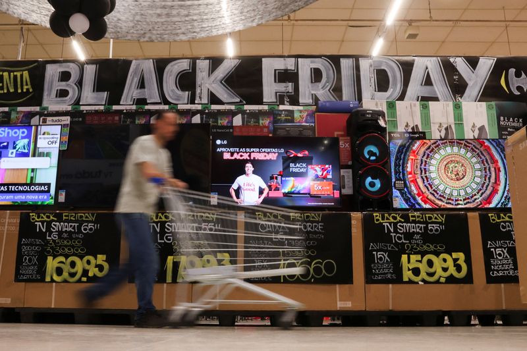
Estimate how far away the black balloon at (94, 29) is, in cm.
396.3
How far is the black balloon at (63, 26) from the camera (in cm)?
391.2
